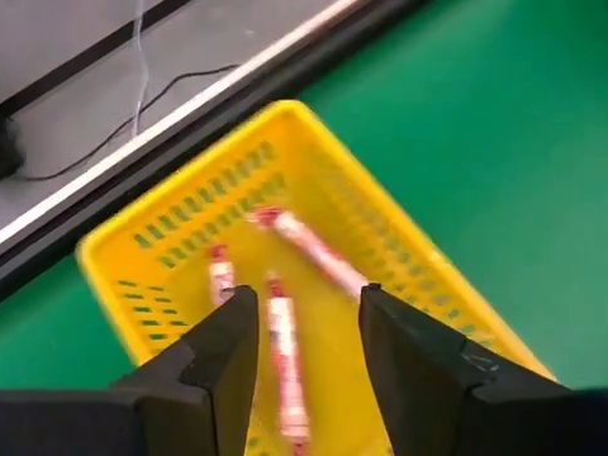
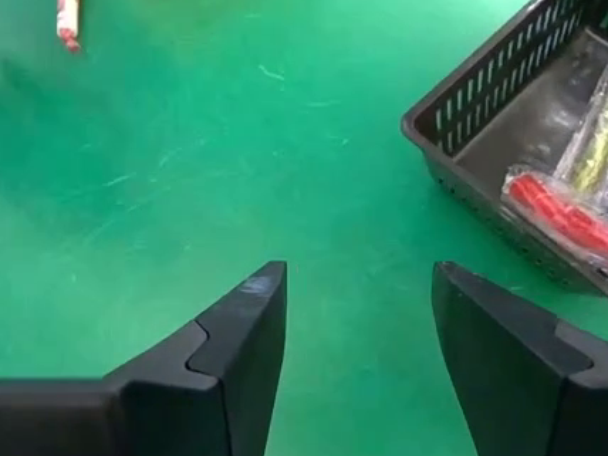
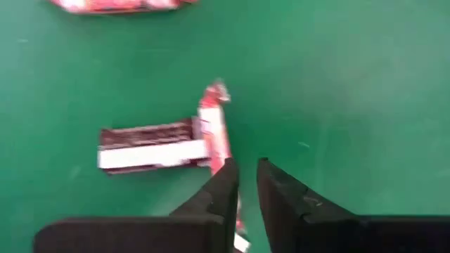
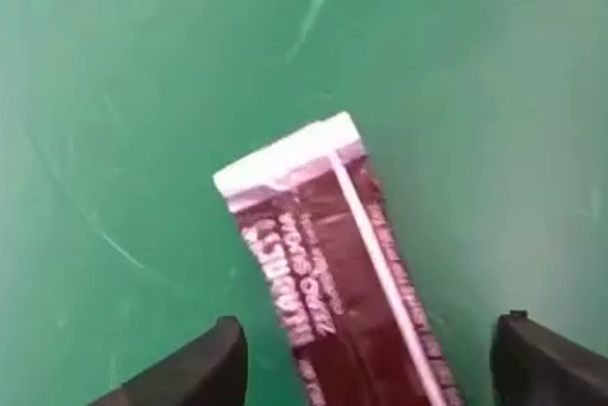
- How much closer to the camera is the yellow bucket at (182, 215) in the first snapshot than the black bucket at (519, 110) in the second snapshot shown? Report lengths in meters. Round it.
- 0.05 m
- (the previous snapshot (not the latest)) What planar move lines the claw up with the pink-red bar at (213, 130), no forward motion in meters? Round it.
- 0.02 m left; 0.01 m up
